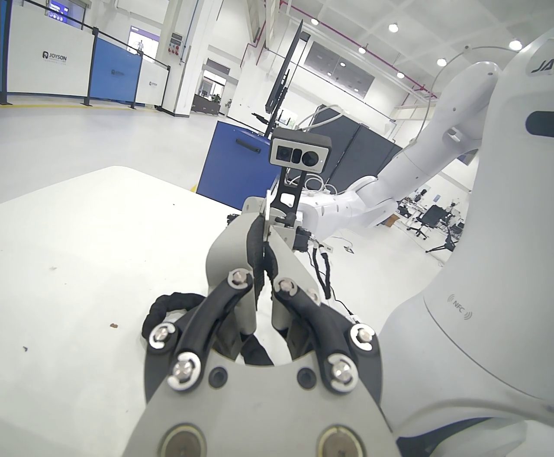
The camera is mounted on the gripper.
How much is the distance from the blue cabinet at (236,172) to pixel (89,152)? Use m.
1.84 m
How much is the distance from pixel (430,271) to pixel (327,68)? Use m.
5.83 m
How much is the distance from pixel (87,73) to pixel (40,152)? Use m.
2.32 m
How much is the distance from pixel (380,235) to pixel (154,351)? Use m.
4.46 m
Please report the distance between the lens and the blue cabinet at (236,172). Use m.
1.13 m
What depth does the camera see pixel (40,152) at? Use m.
1.60 m
